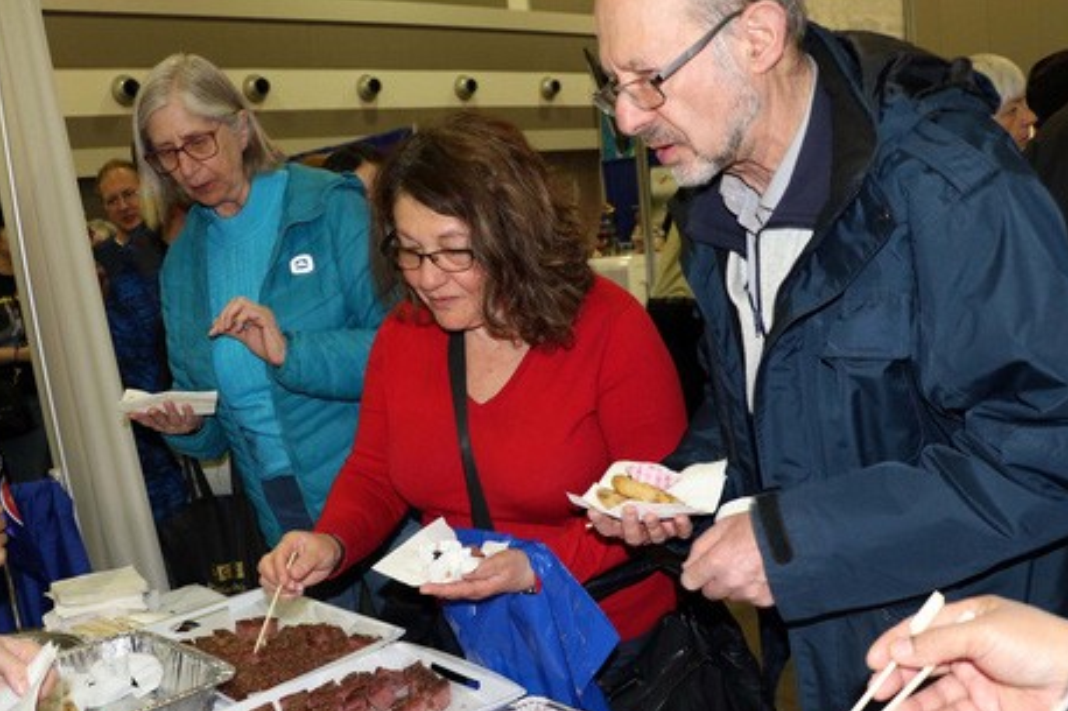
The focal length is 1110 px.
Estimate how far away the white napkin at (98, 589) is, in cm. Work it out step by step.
Opposite edges: (48, 596), (145, 579)
Real size ≈ 25.3 cm
Apparent size = √((145 - 48)² + (596 - 579)²) = 98 px
Depth = focal length · real size / apparent size = 1110 · 25.3 / 98 = 286.6 cm
